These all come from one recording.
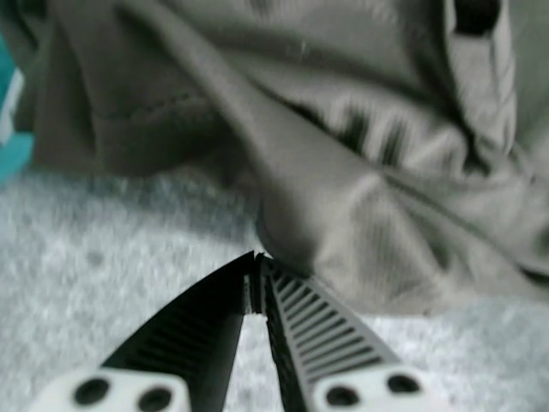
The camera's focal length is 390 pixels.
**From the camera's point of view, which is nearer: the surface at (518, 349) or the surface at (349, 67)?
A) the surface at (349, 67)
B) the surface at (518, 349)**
A

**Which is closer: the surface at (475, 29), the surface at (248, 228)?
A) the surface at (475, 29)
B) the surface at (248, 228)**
A

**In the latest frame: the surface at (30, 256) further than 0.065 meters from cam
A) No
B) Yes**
B

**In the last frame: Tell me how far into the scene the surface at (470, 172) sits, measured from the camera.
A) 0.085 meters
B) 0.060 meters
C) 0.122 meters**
C

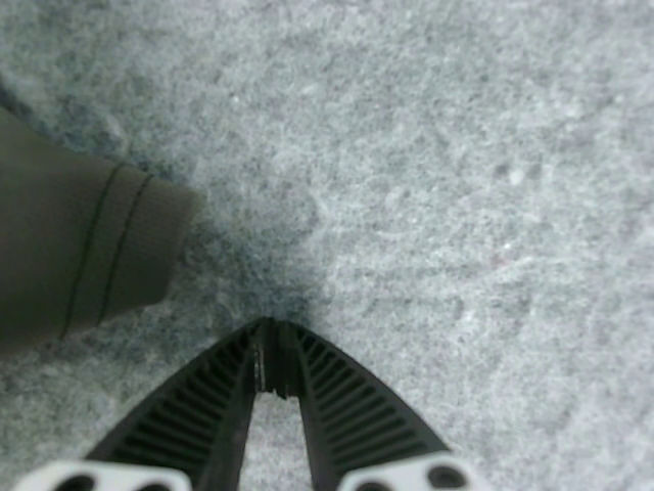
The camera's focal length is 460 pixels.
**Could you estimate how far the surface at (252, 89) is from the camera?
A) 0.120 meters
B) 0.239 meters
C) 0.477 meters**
A

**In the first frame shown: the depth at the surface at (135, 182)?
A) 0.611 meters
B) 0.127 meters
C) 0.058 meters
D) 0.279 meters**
B

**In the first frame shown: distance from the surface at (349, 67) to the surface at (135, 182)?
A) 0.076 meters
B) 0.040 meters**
A

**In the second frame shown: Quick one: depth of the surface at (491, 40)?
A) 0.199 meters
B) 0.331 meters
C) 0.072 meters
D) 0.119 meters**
D

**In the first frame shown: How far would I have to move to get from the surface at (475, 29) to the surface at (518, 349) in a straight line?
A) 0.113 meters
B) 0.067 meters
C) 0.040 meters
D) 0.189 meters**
A

